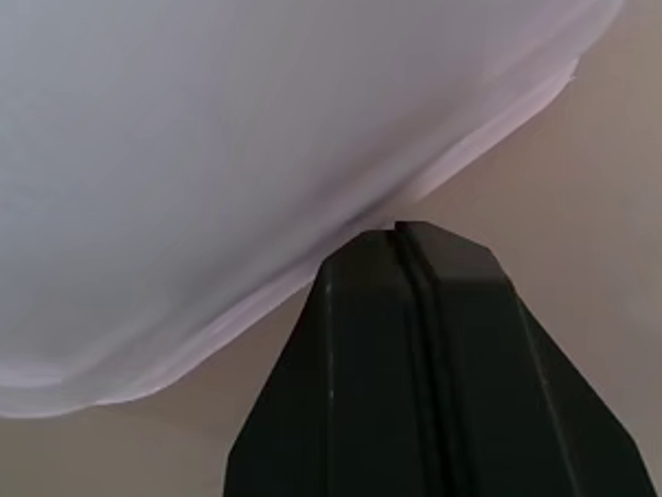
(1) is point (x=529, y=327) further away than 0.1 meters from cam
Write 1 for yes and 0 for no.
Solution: 0
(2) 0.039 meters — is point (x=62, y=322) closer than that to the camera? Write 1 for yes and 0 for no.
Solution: 0
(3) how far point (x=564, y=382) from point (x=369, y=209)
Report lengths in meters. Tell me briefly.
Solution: Point (x=564, y=382) and point (x=369, y=209) are 0.027 meters apart.
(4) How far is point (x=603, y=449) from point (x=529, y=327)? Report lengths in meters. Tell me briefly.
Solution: The distance from point (x=603, y=449) to point (x=529, y=327) is 0.012 meters.
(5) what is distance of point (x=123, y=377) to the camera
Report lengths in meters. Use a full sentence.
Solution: Seen from the camera, point (x=123, y=377) lies at a depth of 0.088 meters.
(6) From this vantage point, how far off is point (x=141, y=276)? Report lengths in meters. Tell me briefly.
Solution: The distance between the lens and point (x=141, y=276) is 0.084 meters.
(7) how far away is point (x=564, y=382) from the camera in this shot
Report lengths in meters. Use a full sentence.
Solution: Relative to the camera, point (x=564, y=382) sits at a depth of 0.070 meters.
